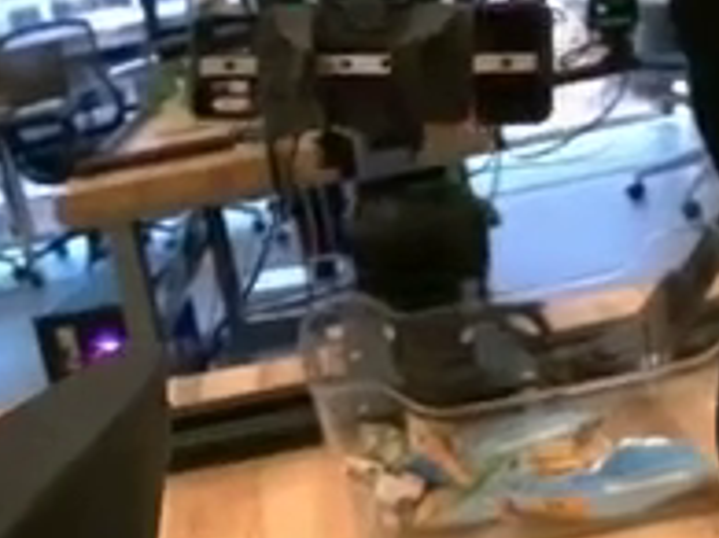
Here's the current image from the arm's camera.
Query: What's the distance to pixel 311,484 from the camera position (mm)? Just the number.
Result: 743
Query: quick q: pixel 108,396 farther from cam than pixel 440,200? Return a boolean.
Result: false
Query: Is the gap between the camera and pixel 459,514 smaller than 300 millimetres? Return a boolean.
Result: false
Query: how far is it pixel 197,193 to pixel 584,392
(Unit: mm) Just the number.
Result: 1537
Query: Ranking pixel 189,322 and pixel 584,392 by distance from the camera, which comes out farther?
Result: pixel 189,322
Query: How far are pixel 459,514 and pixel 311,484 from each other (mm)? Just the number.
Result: 151
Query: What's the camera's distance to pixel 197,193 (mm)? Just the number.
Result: 2072
